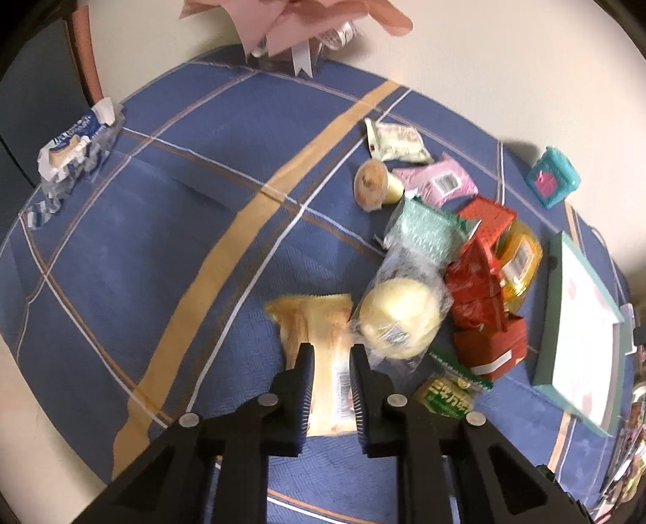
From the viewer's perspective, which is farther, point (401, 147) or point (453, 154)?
point (453, 154)

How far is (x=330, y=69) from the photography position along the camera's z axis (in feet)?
1.247

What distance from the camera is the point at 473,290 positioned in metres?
0.163

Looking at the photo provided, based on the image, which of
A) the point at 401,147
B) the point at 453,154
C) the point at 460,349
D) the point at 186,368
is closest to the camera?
the point at 186,368

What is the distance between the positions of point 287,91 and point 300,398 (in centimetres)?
39.2

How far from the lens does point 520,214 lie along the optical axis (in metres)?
0.286

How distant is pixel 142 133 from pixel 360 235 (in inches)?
12.69

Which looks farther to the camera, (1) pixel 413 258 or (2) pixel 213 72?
(2) pixel 213 72

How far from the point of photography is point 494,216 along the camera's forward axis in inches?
9.39

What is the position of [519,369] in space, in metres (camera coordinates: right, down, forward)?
(0.203, 0.106, 0.191)

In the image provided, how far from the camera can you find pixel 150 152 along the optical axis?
0.243 metres

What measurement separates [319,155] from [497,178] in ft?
0.883

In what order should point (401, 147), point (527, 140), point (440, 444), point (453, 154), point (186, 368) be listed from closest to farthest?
point (440, 444)
point (186, 368)
point (401, 147)
point (453, 154)
point (527, 140)

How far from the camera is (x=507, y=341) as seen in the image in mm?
174

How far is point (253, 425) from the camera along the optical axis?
0.062 m

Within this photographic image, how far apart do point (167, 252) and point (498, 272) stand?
0.854 ft

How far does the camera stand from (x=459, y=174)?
0.242 meters

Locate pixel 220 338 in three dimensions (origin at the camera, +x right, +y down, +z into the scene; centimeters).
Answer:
(-7.5, 5.5, 17.3)

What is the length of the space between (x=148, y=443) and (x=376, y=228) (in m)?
0.270

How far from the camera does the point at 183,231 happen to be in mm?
205

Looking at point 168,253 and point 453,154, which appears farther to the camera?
point 453,154

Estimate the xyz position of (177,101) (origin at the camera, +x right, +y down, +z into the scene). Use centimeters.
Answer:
(-22.3, -25.2, 29.4)

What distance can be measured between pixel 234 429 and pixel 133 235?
218 mm
